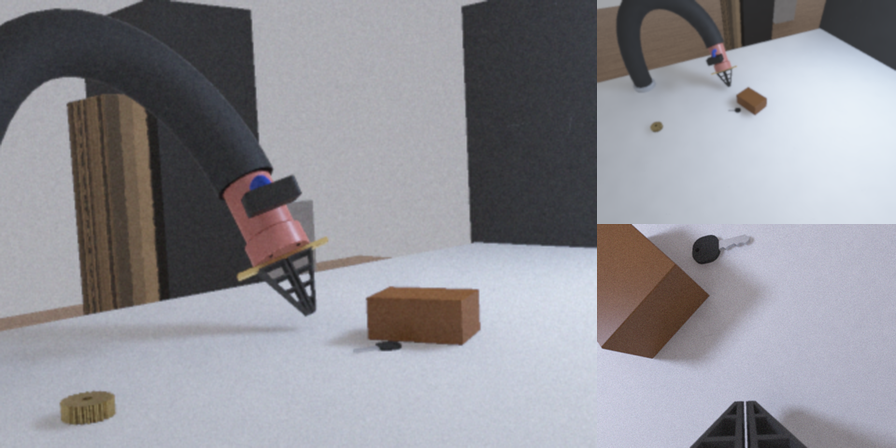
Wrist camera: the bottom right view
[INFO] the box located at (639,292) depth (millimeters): 125
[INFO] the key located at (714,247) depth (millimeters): 169
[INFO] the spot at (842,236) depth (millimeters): 144
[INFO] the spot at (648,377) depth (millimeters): 161
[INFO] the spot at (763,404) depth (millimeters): 132
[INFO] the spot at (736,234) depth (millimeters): 170
